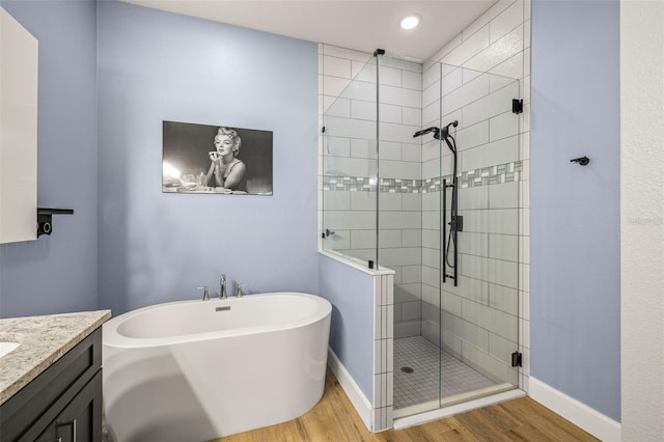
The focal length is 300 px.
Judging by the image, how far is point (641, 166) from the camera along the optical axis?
1.02 metres

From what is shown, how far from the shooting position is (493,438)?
5.44 feet

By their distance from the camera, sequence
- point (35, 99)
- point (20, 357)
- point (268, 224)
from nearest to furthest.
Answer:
point (20, 357)
point (35, 99)
point (268, 224)

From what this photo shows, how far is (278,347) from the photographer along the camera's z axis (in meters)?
1.78

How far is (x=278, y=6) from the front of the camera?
2.28m

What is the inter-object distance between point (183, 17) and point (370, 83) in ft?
5.44

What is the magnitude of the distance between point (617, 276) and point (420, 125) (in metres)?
1.38

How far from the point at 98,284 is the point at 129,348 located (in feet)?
3.30

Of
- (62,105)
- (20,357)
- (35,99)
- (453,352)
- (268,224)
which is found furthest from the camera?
(268,224)

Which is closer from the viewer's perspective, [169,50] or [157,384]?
[157,384]

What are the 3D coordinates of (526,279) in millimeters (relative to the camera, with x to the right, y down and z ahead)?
(1301, 392, 2027)

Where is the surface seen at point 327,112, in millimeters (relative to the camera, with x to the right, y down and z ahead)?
(-42, -984, 2752)

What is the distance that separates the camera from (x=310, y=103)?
2.77 metres

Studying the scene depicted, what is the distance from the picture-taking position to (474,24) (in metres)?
2.45

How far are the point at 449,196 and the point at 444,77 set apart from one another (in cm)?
83

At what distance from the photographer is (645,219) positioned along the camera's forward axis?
100cm

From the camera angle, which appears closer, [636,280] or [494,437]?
[636,280]

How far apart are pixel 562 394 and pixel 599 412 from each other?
19 cm

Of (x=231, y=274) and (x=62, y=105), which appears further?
(x=231, y=274)

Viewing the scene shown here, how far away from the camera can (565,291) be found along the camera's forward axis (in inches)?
70.6

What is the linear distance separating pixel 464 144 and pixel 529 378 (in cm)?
163

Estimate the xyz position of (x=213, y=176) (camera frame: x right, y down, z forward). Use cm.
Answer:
(-97, -36, 247)

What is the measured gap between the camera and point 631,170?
104 cm
